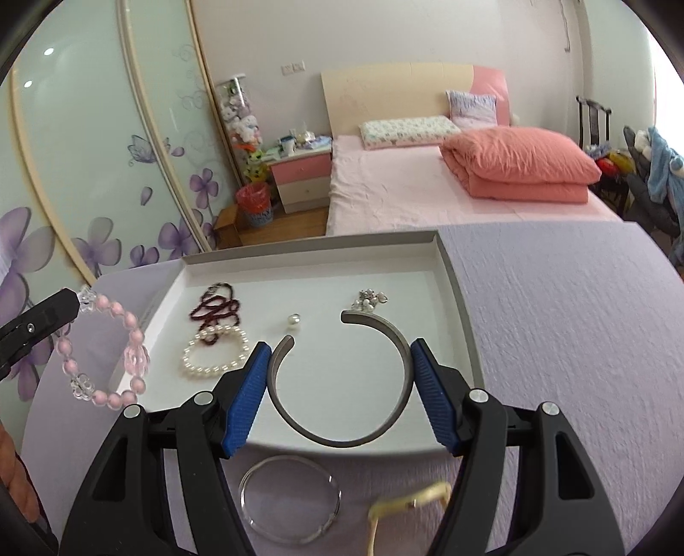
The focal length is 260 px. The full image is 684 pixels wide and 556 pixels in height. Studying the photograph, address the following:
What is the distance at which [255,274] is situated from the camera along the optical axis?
0.30m

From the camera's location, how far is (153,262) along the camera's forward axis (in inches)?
44.05

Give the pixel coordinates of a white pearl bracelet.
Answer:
(214, 353)

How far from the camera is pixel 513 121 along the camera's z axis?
1571mm

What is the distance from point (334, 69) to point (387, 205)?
1.40 meters

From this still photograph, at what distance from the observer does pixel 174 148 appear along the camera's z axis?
1.23m

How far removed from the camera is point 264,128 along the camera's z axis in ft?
5.99

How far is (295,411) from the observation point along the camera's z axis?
6.96 inches

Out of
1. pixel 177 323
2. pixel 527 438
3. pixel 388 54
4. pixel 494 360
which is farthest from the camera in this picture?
pixel 388 54

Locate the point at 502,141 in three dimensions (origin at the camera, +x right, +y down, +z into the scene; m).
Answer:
(0.649, -0.551, 0.815)

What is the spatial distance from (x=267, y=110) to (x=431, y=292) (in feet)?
6.91

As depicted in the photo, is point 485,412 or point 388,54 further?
point 388,54

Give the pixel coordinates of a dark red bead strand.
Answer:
[216, 306]

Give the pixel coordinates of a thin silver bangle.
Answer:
(291, 498)

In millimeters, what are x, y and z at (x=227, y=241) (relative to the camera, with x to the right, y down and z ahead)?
(-784, -246, 1688)

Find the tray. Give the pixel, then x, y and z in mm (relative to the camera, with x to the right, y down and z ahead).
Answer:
[464,317], at (92, 30, 181)

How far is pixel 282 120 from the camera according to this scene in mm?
1787

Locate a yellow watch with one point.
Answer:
(411, 505)

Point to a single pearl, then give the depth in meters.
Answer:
(294, 320), 0.231 meters

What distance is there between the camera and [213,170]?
5.566 feet

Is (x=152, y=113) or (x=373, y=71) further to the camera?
(x=373, y=71)

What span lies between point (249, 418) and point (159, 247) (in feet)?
4.82

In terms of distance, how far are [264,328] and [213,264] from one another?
13.0cm
